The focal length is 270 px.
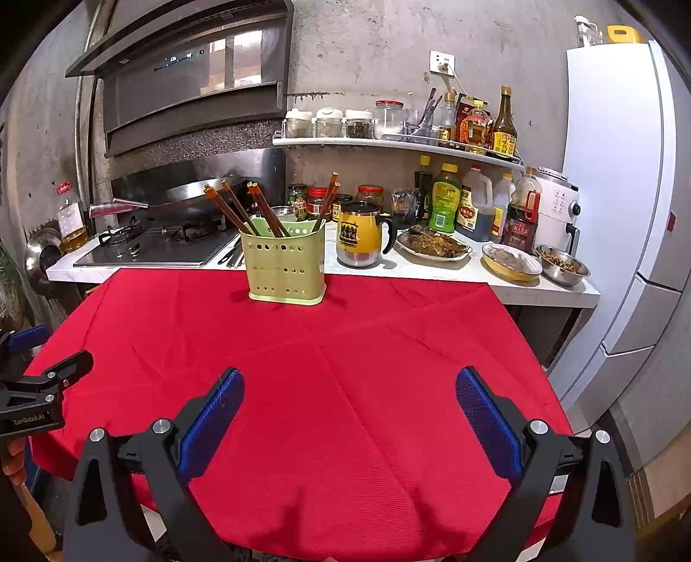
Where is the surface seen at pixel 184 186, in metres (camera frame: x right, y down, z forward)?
(-0.604, -0.400, 0.785)

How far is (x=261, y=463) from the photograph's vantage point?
0.226m

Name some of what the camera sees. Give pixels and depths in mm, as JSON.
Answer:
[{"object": "loose utensils", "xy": [236, 255], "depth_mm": 628}, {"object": "holder", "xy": [285, 270], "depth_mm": 435}]

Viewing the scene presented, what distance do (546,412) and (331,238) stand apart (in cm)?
66.5

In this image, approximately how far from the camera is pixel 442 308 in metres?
0.472

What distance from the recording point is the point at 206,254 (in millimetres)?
619

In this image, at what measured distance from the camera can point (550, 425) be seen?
0.248 m

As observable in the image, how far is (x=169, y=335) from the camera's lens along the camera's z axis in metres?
0.372

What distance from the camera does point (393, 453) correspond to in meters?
0.245

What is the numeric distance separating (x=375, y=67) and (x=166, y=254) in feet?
2.846

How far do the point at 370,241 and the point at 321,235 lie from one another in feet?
0.549

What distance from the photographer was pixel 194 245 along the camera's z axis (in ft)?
2.188

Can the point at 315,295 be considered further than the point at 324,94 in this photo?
No

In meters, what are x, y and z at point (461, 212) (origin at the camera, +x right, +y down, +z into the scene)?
(0.384, -0.283, 0.819)

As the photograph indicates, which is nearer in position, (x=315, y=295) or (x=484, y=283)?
(x=315, y=295)

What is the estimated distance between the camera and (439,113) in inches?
25.15

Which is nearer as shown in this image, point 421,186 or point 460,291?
point 460,291

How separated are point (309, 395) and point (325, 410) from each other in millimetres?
30
